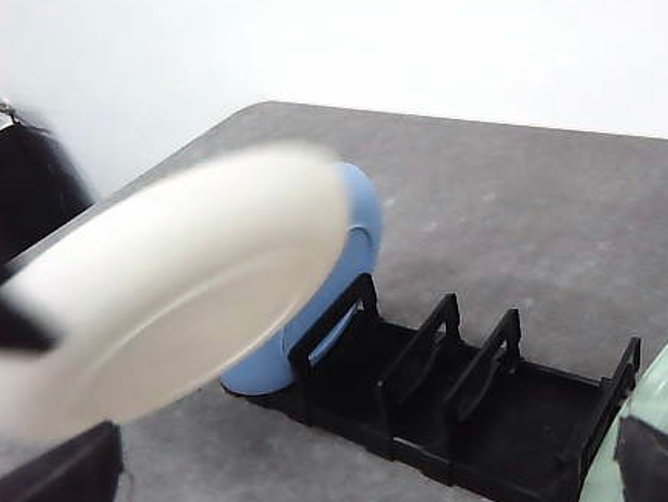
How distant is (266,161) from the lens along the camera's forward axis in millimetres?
347

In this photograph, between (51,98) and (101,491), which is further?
(51,98)

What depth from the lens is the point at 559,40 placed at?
2.524ft

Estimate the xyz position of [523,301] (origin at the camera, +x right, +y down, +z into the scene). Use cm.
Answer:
(16.8, 4.5, 61.0)

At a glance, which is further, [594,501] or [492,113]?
[492,113]

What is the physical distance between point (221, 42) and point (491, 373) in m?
0.812

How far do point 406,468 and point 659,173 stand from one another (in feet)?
1.375

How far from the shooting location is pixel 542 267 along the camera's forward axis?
2.098 ft

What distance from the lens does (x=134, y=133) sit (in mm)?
1505

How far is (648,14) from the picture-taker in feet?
2.264

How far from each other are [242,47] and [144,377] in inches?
34.08

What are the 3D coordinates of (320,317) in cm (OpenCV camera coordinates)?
(-1.1, 5.2, 54.9)

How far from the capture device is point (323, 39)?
99.7 cm

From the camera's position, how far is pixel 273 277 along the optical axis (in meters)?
0.357

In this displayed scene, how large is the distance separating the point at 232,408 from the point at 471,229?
30.3cm

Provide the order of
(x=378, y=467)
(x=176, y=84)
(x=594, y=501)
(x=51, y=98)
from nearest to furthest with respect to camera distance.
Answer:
(x=594, y=501) < (x=378, y=467) < (x=176, y=84) < (x=51, y=98)

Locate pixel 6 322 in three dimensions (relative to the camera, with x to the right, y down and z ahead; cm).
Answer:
(-12.1, 2.6, 26.6)

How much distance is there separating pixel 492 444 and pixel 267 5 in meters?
0.754

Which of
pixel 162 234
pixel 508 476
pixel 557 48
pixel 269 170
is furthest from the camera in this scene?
pixel 557 48

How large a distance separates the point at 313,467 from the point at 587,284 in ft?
0.934

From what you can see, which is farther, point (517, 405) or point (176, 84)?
point (176, 84)

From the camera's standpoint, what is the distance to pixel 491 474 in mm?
449

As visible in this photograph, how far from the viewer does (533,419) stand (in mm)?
500
